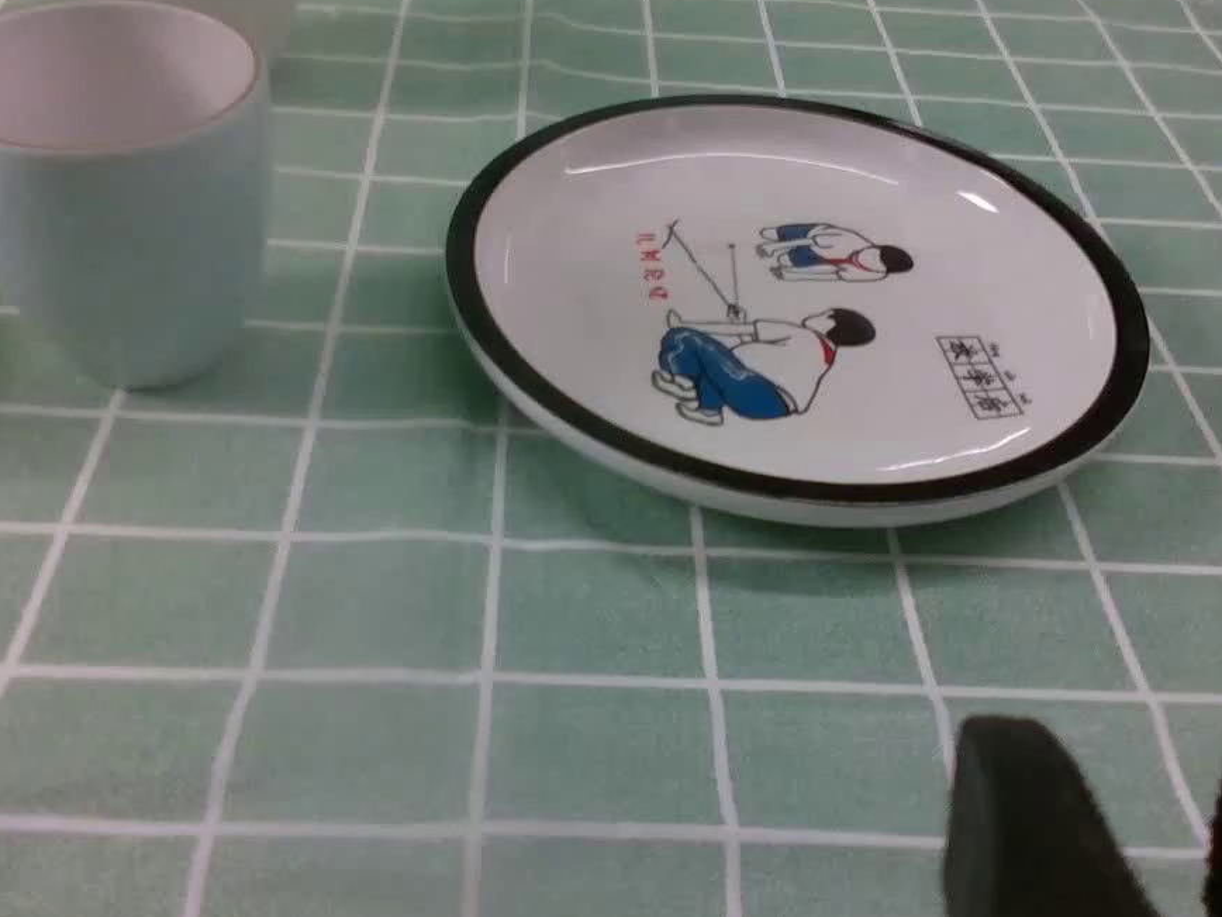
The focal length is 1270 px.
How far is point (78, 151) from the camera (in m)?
0.265
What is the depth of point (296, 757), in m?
0.253
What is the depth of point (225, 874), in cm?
23.3
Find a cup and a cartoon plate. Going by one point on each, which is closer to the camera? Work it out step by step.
Cup: pixel (90, 97), depth ≈ 31.8 cm
Cartoon plate: pixel (791, 306), depth ≈ 37.1 cm
Compare the depths: 31.8 < 37.1
Answer: cup
